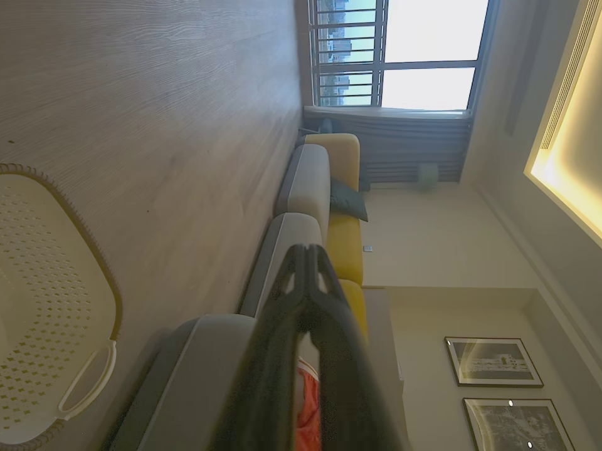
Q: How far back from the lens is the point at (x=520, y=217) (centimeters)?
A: 345 cm
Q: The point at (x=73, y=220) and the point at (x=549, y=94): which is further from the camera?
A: the point at (x=549, y=94)
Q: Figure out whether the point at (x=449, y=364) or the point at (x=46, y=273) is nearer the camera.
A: the point at (x=46, y=273)
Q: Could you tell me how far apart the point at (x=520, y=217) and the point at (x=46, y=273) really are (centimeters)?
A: 421 cm
